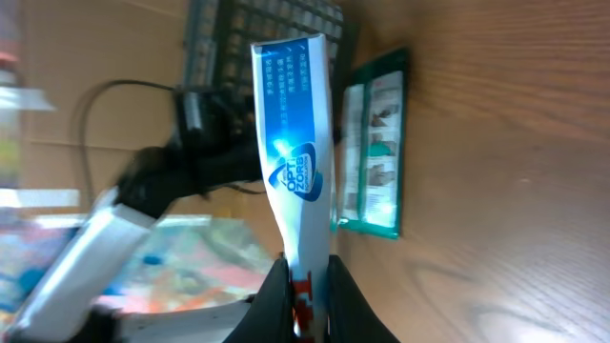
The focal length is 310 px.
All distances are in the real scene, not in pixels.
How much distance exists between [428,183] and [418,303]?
169mm

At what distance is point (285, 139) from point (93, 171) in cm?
115.9

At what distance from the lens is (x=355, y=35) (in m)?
0.590

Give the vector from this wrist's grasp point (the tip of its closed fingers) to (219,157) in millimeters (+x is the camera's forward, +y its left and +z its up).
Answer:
(284, 101, 50)

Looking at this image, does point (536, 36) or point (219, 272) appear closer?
point (536, 36)

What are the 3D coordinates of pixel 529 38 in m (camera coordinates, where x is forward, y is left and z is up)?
(0.333, -0.247, 0.143)

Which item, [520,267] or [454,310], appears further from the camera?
[454,310]

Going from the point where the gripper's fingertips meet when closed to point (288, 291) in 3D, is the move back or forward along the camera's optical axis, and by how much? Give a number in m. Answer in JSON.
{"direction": "back", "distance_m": 0.020}

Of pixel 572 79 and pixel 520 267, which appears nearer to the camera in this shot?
pixel 572 79

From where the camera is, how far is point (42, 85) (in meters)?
0.912

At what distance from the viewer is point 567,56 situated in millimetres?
302

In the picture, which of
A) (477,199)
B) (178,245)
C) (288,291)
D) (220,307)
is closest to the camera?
(288,291)

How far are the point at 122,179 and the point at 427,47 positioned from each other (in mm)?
444

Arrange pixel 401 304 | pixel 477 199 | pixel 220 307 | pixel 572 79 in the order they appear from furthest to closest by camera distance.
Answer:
pixel 220 307 > pixel 401 304 > pixel 477 199 > pixel 572 79

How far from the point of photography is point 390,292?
0.479 metres

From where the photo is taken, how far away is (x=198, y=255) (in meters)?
1.137

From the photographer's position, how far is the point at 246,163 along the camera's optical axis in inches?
15.44

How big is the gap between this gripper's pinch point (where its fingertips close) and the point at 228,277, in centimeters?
118.4

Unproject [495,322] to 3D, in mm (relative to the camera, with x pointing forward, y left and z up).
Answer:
(342, -216, -170)

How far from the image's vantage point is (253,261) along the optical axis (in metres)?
1.189

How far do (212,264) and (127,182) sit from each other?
2.970ft

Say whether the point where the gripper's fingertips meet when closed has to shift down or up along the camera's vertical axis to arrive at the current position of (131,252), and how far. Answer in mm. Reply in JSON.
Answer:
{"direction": "down", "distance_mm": 61}

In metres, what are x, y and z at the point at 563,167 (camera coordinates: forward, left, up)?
(0.299, -0.256, 0.003)

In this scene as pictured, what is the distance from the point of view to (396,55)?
0.500 m

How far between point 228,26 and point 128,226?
0.317 m

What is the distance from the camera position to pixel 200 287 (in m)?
1.157

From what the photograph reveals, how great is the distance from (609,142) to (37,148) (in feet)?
4.162
